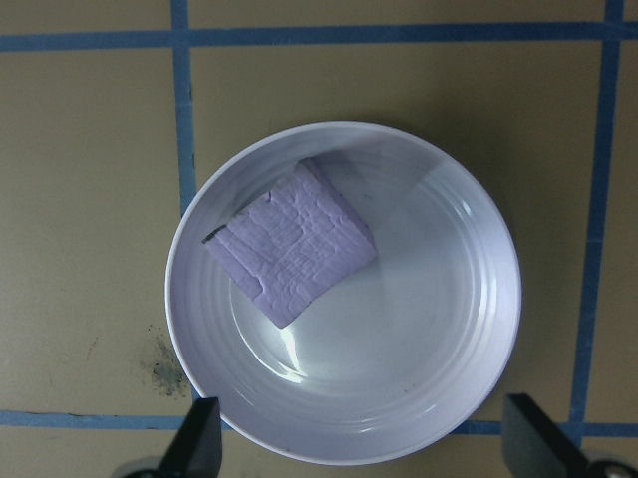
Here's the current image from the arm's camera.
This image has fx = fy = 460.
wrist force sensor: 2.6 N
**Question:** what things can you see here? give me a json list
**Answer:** ["round plate", "purple block-like object", "blue tape lines", "tan surface", "dark smudge", "gripper fingers"]

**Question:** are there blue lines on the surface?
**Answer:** yes, blue lines run across the tan surface in a grid.

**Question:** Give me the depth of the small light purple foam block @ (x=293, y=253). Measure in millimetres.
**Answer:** 222mm

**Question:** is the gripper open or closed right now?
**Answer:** it's open

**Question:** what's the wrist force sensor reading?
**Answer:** the wrist force sensor reads 2.6 N.

